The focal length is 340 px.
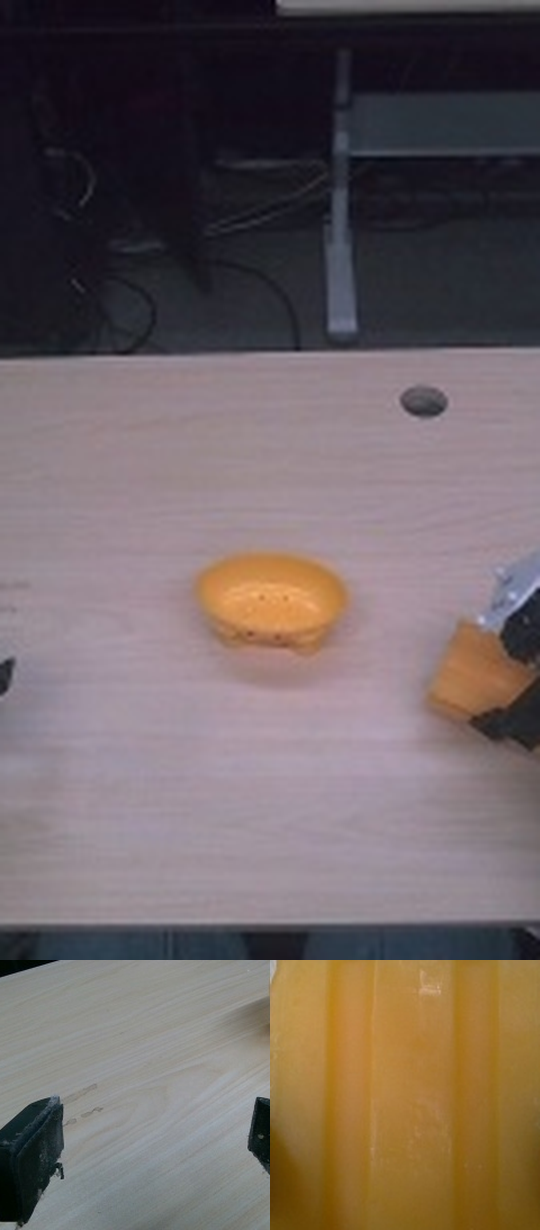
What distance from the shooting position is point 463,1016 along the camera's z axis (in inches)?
3.22

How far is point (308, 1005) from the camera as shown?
0.078 m

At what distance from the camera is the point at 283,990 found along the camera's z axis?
78 mm

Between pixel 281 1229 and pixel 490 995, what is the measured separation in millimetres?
73

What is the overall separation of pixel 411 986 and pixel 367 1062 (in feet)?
0.067

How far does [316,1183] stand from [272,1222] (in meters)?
0.014

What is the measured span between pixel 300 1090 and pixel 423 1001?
1.37 inches

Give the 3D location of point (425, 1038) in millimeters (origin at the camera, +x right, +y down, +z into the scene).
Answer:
(4, -13, 79)

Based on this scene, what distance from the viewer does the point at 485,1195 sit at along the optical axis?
81mm

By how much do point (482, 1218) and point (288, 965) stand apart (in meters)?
0.074

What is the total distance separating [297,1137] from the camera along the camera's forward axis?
3.03 inches

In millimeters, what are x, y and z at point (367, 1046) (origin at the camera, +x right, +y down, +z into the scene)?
(-9, -11, 78)

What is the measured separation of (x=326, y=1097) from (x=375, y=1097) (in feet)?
0.038

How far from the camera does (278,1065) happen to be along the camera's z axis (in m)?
0.077

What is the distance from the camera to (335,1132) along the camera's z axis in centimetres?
7.8

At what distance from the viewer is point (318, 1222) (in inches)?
3.04

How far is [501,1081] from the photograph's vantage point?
8.2 cm

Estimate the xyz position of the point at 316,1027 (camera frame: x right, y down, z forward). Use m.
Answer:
(-0.021, -0.016, 0.078)
